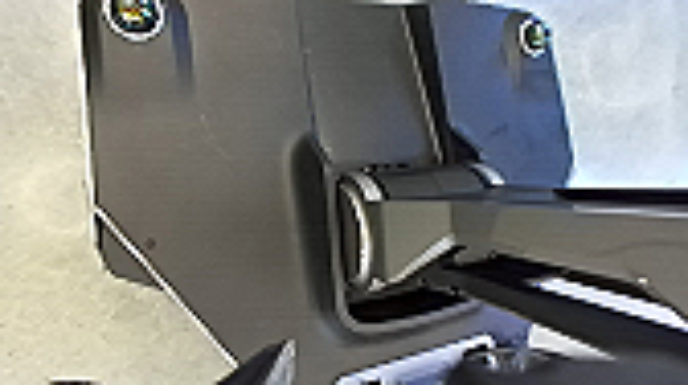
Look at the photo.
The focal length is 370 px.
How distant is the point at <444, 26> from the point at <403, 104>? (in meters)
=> 0.126 m
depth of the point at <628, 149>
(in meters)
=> 1.128 m
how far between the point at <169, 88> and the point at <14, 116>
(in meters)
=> 0.390 m
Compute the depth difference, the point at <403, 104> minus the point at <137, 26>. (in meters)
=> 0.147 m
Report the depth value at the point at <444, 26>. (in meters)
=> 0.524 m
